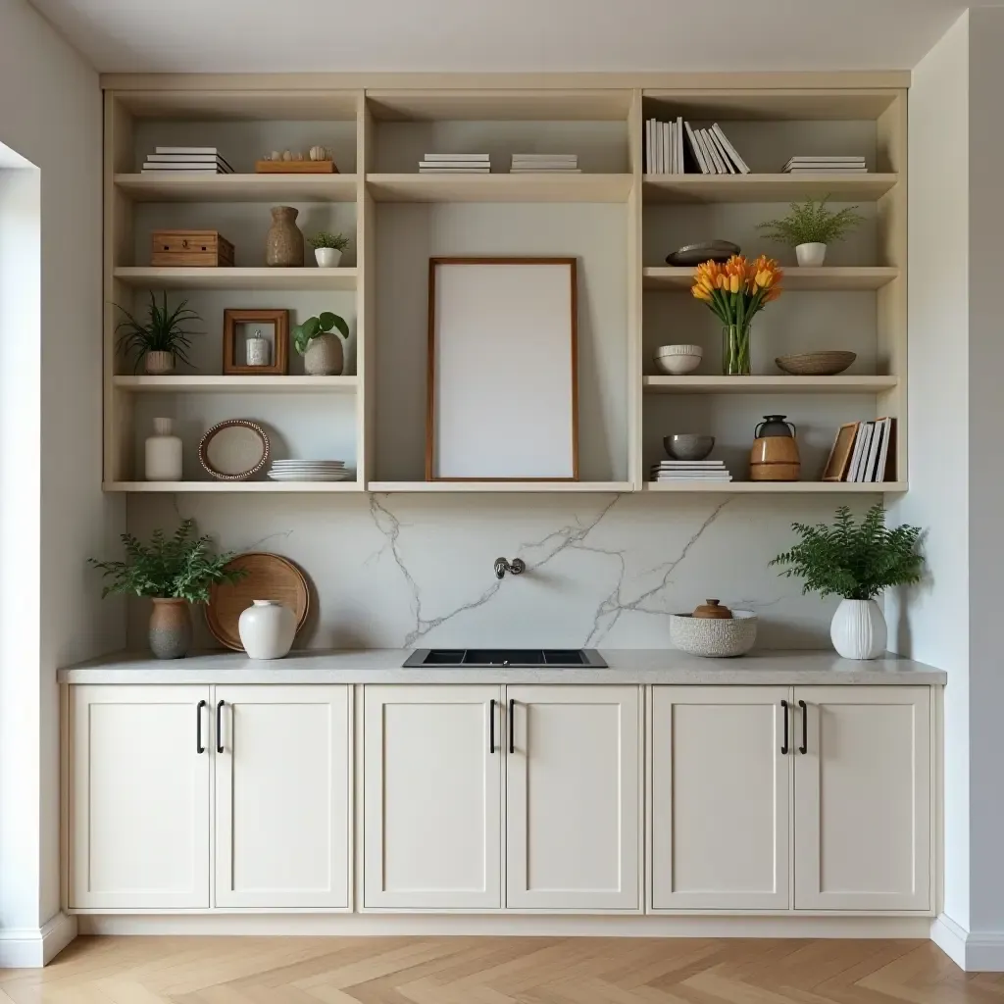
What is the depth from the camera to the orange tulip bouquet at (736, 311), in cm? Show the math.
Edges: (737, 254), (737, 375)
True size across the line of sight ≈ 38.7 cm
Size in the image = 375 − 254 = 121 px
Focal length ≈ 1010 px
Distance = focal length × true size ÷ size in the image = 1010 × 38.7 ÷ 121 = 323.0 cm
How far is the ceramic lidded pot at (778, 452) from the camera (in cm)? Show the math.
Edges: (775, 415), (775, 481)
True size across the line of sight ≈ 22.0 cm
Size in the image = 481 − 415 = 66 px
Distance = focal length × true size ÷ size in the image = 1010 × 22.0 ÷ 66 = 336.7 cm
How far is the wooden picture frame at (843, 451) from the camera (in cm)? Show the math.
Edges: (850, 422), (832, 481)
True size across the line of sight ≈ 20.6 cm
Size in the image = √((850 − 832)² + (481 − 422)²) = 62 px
Distance = focal length × true size ÷ size in the image = 1010 × 20.6 ÷ 62 = 335.6 cm
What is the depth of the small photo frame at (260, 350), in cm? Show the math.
Edges: (222, 342), (290, 342)
True size across the line of sight ≈ 23.2 cm
Size in the image = 290 − 222 = 68 px
Distance = focal length × true size ÷ size in the image = 1010 × 23.2 ÷ 68 = 344.6 cm
